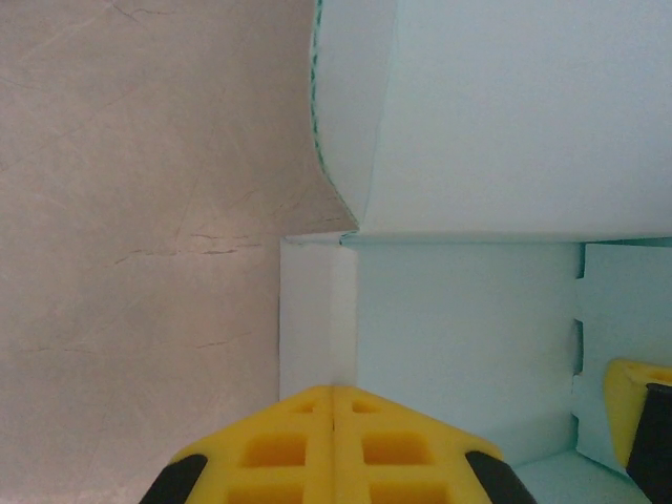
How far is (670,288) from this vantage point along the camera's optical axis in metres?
0.151

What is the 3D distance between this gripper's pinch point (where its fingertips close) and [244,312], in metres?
0.045

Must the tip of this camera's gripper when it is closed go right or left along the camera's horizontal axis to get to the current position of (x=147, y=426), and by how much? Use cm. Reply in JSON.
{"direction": "left", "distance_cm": 5.2}

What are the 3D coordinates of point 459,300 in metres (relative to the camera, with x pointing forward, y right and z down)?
(0.150, 0.047, 0.017)

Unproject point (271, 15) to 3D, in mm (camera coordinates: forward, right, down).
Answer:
(122, -17, -71)

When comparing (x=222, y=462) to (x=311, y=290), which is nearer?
(x=222, y=462)

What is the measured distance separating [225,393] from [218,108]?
0.274 feet

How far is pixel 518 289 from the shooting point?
163mm

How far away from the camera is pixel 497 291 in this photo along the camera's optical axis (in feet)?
0.518

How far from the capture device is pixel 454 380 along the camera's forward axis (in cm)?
15.1

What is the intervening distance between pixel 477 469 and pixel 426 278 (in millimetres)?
89

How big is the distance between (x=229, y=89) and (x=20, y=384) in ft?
0.311

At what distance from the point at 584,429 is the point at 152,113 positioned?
8.07 inches

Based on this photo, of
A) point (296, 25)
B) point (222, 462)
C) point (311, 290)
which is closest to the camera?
point (222, 462)

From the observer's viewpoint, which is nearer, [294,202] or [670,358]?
[294,202]

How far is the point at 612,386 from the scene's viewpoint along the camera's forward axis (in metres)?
0.158

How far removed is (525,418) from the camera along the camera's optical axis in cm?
16.8

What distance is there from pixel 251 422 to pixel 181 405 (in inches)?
2.19

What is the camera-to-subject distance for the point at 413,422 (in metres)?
0.072

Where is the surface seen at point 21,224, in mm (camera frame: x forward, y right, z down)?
(100, -75, -7)

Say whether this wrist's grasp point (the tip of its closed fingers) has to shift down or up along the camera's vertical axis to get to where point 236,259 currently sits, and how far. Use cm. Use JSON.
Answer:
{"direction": "up", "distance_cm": 3.3}

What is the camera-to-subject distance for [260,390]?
128 millimetres

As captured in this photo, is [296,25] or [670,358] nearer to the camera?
[296,25]

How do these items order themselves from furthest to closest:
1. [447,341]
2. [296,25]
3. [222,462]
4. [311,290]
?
[447,341] > [296,25] > [311,290] > [222,462]

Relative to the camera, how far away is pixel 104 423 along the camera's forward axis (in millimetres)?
110

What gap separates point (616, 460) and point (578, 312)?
2.28 inches

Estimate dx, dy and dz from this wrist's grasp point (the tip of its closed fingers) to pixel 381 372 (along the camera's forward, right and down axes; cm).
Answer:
(4.4, 1.6, 0.4)
